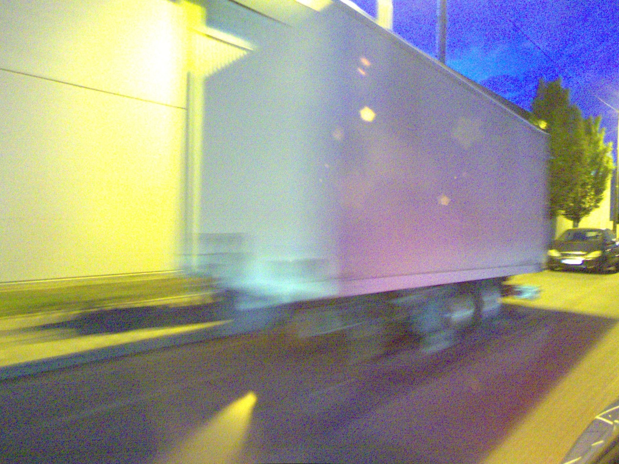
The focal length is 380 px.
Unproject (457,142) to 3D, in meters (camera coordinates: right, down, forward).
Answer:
(1.86, -1.09, 4.88)

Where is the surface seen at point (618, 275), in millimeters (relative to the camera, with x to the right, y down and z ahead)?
(9674, 1306, 12335)

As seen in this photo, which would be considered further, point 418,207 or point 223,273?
point 418,207

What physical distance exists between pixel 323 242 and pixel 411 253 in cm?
134

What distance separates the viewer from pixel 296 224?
3.36 meters

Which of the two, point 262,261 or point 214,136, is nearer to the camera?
point 262,261

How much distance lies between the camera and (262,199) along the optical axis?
12.2 ft

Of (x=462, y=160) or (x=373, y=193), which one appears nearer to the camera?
(x=373, y=193)

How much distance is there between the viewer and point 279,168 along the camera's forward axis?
3536mm

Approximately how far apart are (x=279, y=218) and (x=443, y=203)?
216 cm

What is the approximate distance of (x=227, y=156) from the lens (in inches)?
165

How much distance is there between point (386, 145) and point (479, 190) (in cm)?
216

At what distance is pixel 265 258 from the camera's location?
12.1ft

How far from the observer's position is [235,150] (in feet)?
13.4

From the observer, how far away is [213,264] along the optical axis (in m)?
3.97

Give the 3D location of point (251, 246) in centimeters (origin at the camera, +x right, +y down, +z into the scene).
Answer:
(-58, 14, 382)

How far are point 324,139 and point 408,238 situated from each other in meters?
1.51

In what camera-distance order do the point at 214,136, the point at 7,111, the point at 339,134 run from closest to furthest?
the point at 339,134 → the point at 214,136 → the point at 7,111

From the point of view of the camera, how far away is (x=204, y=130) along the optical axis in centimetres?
461

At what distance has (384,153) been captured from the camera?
385 cm

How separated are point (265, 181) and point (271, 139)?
1.26 ft

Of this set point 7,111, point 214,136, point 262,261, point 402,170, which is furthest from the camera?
point 7,111

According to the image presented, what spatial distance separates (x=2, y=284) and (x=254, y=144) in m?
6.19
